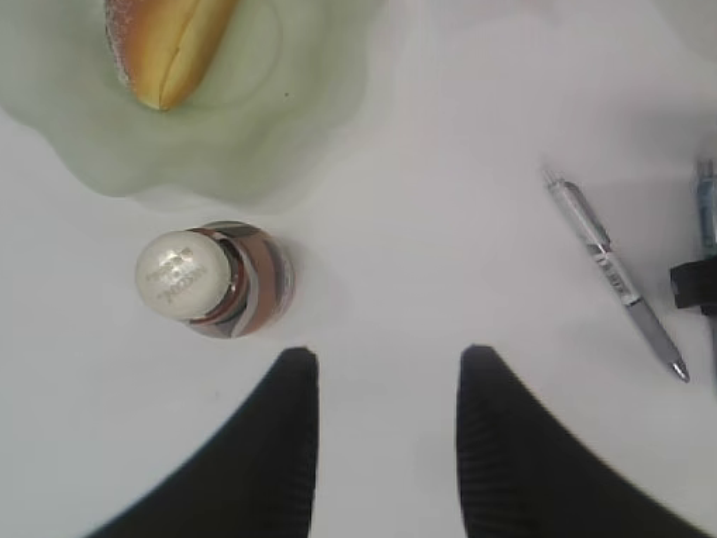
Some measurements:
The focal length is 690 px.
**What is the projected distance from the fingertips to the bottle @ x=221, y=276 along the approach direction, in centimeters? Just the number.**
12.7

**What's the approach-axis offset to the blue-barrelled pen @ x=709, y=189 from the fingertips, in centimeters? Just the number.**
29.5

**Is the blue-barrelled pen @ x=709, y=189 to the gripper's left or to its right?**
right

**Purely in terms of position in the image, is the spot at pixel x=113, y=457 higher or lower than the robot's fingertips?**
lower

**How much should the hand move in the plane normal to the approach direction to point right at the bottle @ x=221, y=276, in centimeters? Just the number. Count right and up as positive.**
[-5.9, -3.9]

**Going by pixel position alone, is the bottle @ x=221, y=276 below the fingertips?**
no

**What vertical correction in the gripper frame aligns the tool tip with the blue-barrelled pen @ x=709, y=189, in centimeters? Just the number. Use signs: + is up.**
-6.3

